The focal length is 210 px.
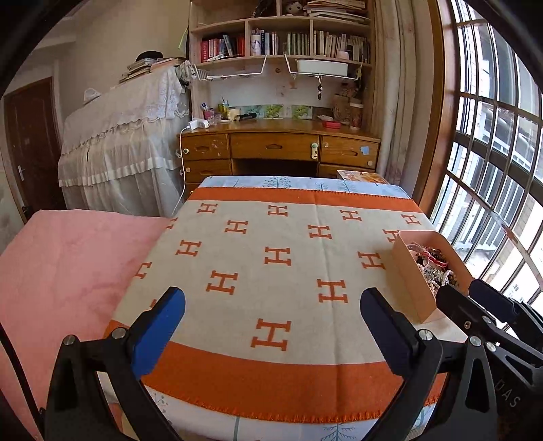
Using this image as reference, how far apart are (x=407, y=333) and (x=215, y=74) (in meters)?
1.735

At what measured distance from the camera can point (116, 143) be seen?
3.436ft

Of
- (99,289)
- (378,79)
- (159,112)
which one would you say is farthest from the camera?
(159,112)

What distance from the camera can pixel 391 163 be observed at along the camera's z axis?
3.227 ft

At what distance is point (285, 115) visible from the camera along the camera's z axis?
1.415 metres

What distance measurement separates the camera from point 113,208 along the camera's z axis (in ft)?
4.204

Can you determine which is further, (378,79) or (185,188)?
(185,188)

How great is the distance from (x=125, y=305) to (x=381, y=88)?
133.5 centimetres

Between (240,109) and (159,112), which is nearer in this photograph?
(159,112)

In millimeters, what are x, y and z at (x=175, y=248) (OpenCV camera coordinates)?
(-189, 36, 386)

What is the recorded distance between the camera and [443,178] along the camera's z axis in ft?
2.321

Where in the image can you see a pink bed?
(67, 258)

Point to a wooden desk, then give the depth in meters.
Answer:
(278, 149), 1.077 meters

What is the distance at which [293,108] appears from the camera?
137.6 cm

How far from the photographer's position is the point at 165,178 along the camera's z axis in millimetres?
1188

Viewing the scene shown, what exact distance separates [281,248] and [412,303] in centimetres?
25.6

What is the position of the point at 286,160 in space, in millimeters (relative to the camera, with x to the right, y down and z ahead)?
(92, -400, 1149)

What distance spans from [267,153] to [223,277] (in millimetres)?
919

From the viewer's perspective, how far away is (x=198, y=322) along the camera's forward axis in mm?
262
